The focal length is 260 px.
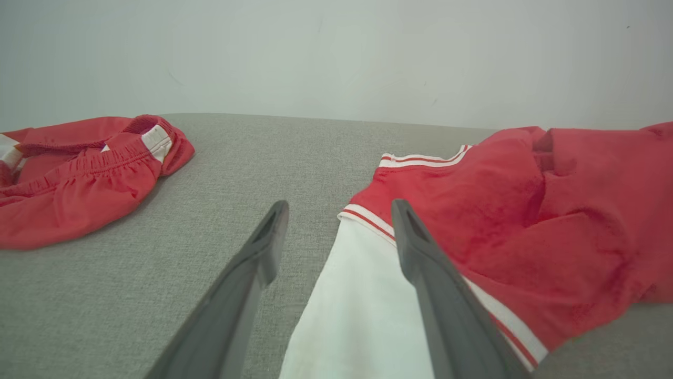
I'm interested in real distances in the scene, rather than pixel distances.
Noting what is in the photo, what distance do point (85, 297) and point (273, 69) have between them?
531 millimetres

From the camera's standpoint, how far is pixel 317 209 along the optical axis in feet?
0.771

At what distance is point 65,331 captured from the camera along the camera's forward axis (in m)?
0.145

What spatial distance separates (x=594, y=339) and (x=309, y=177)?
0.263m

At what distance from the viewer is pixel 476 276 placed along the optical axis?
0.175m

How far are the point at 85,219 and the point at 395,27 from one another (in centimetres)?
59.0

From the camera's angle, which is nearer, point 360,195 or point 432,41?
point 360,195

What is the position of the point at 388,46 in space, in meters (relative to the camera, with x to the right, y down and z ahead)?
(0.111, -0.334, 0.533)

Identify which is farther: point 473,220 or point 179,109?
point 179,109

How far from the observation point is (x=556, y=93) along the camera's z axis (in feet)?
1.912

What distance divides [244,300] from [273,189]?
193 mm

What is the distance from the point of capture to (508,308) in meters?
0.155

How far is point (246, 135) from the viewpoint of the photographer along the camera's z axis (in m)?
0.349

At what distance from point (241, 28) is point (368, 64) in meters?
0.277

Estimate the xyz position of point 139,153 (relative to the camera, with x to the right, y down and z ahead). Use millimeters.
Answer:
(-184, -45, 229)

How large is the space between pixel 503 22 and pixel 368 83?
30.3cm

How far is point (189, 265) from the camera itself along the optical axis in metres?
0.184

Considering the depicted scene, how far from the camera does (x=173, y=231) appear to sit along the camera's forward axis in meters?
0.205

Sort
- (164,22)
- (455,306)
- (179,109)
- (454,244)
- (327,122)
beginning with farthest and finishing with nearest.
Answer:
(179,109) > (164,22) > (327,122) > (454,244) > (455,306)

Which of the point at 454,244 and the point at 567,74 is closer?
the point at 454,244

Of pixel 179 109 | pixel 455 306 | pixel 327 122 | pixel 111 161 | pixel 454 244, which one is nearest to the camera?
pixel 455 306

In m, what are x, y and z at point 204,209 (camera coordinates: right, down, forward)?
(-0.119, 0.007, 0.226)

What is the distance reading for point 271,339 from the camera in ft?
0.499
